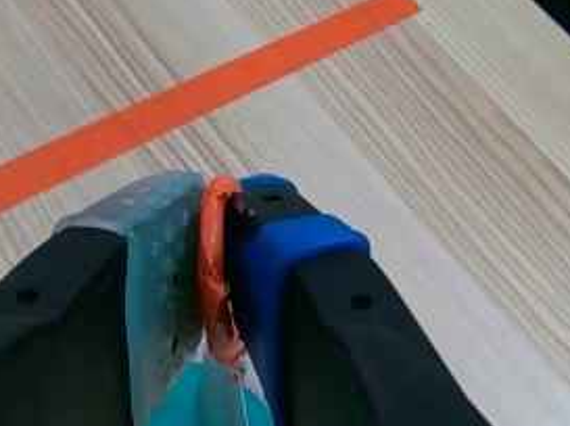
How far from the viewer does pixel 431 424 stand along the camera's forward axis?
0.232 ft

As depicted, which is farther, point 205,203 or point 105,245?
point 205,203

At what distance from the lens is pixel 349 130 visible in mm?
376

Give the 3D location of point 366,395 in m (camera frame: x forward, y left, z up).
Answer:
(0.075, -0.007, -0.017)

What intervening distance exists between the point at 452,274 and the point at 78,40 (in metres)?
0.20

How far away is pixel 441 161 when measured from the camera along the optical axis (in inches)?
14.84

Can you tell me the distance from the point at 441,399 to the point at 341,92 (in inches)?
12.67

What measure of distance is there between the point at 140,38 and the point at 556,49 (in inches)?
8.50

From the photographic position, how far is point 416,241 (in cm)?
35.3

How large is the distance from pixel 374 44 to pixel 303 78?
0.04 metres

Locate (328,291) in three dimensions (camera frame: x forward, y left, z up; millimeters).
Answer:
(93, -5, -9)

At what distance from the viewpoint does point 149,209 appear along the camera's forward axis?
0.364 ft

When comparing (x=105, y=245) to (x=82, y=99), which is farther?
(x=82, y=99)

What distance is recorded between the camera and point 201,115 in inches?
14.38

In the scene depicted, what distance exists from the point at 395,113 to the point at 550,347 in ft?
0.42

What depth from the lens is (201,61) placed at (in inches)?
14.99

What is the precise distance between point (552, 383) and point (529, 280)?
1.79 inches

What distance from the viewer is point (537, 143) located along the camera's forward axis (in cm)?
39.3

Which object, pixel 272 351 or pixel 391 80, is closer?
pixel 272 351

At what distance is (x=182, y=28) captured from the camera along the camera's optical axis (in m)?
0.39

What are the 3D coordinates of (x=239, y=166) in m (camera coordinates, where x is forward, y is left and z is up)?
(0.356, 0.020, 0.021)

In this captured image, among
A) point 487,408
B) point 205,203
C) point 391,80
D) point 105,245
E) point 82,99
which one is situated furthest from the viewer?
point 391,80

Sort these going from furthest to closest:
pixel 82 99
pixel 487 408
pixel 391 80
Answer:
pixel 391 80, pixel 82 99, pixel 487 408
